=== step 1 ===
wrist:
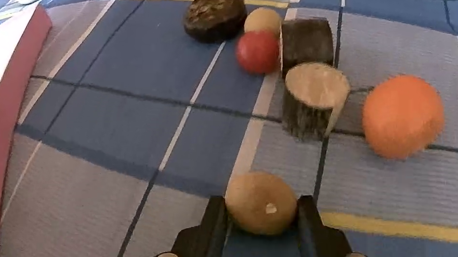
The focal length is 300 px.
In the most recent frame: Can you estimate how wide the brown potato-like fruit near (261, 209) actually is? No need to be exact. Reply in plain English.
3 centimeters

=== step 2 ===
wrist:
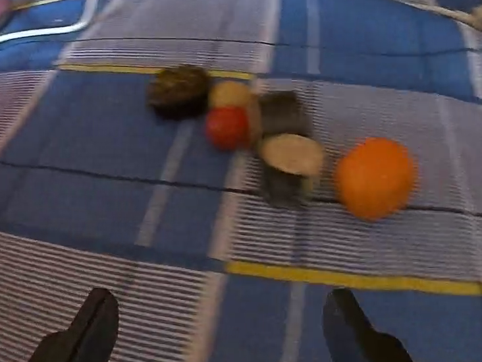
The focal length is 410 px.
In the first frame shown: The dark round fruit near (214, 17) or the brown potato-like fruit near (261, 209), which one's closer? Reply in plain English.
The brown potato-like fruit, it seems.

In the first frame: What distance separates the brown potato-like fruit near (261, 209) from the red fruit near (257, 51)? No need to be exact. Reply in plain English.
It comes to 9 centimeters.

